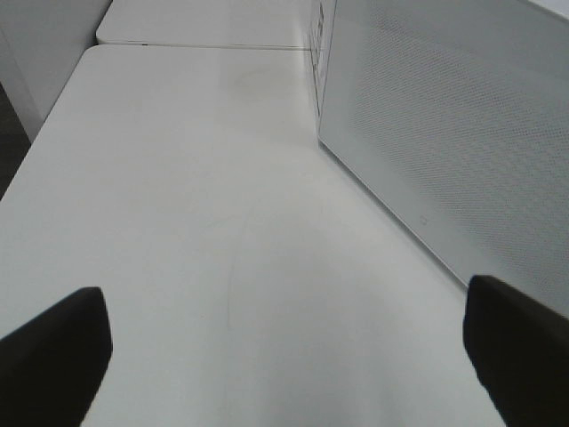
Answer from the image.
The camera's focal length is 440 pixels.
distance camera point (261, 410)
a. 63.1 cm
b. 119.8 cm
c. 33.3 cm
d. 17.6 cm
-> c
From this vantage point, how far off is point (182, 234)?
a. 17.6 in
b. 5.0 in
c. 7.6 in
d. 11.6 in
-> a
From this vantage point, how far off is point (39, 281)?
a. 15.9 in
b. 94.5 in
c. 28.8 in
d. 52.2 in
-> a
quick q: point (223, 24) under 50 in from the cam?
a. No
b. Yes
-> b
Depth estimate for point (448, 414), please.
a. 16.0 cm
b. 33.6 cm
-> b
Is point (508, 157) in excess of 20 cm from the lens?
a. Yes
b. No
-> a
